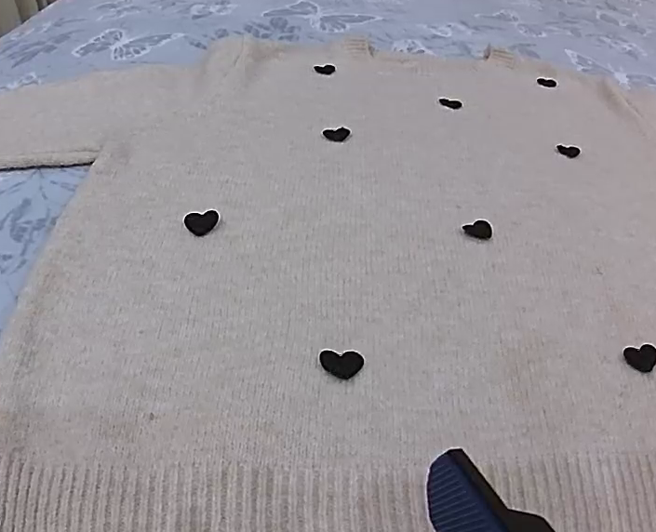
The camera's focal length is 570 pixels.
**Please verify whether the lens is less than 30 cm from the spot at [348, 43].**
no

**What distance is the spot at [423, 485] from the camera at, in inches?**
8.1 in

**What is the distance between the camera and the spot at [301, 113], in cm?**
43.4 cm

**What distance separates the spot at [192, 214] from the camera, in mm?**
321 mm

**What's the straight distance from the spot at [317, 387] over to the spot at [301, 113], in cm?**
25.8 cm

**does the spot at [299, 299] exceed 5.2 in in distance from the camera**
yes

